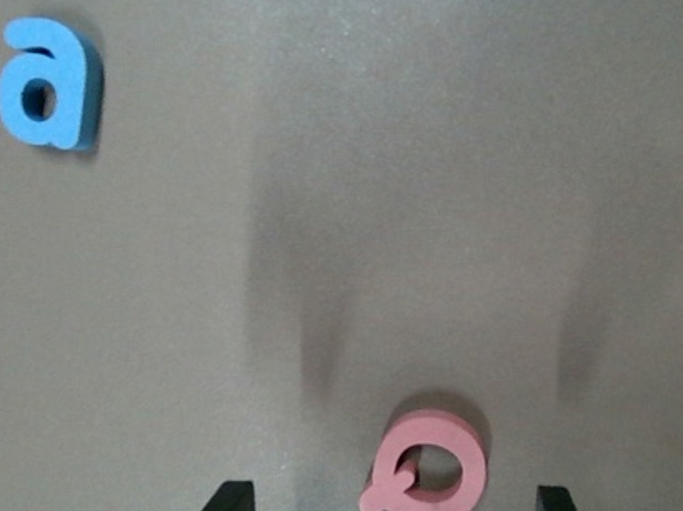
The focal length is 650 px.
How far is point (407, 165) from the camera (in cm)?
17.6
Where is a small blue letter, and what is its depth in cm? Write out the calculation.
Location: (57, 70)
Edge pixels: (42, 144), (58, 22)
Apparent size = sqrt((58 - 42)**2 + (144 - 22)**2) = 123 px
True size ~ 3.2 cm
Distance from the camera = focal length * true size / apparent size = 650 * 3.2 / 123 = 16.9 cm
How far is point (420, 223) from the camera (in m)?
0.18
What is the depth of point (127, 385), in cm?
18.8
